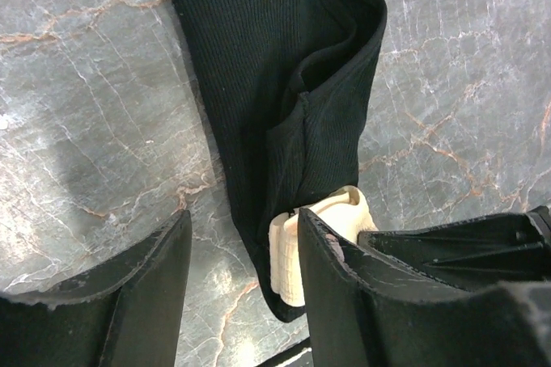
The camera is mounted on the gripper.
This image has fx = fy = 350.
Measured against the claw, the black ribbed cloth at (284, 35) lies right.
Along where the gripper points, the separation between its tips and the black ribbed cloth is 90mm.
